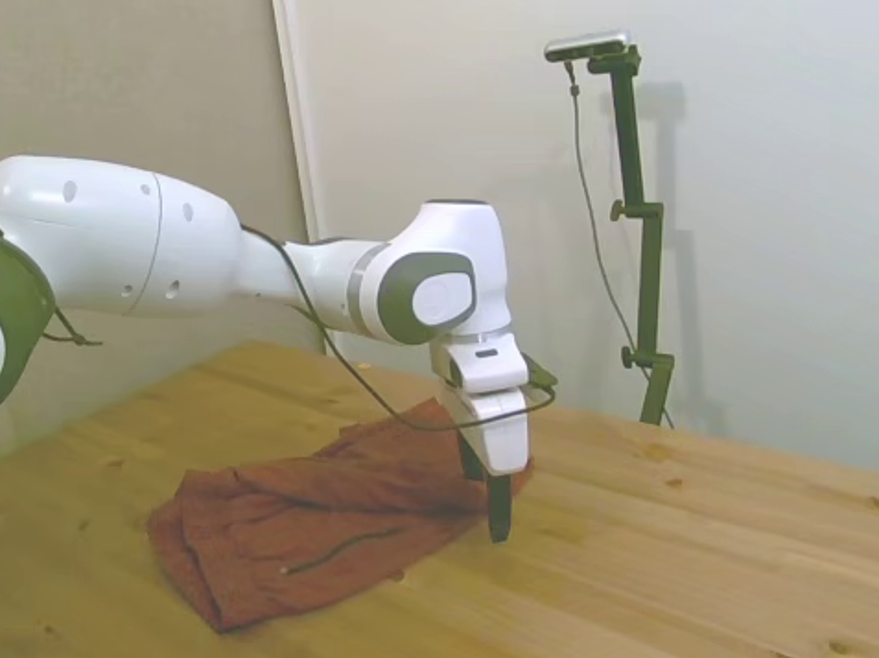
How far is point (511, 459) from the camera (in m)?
0.667
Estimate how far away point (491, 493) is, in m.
0.717
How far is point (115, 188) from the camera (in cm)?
48.5
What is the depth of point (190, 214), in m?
0.510
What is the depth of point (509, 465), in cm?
66.8
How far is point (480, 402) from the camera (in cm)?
67.0
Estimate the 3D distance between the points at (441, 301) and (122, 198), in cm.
29.7
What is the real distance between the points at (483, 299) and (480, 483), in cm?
24.6
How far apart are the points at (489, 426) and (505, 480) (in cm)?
8.5
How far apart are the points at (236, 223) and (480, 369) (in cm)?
27.6
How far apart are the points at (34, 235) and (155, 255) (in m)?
0.081
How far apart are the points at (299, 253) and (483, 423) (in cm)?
23.8
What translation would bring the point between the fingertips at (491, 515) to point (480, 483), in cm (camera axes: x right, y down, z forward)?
-0.6, -2.3, 3.7
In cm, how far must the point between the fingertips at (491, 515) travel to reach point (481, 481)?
4.4
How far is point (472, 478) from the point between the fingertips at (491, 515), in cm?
4.8
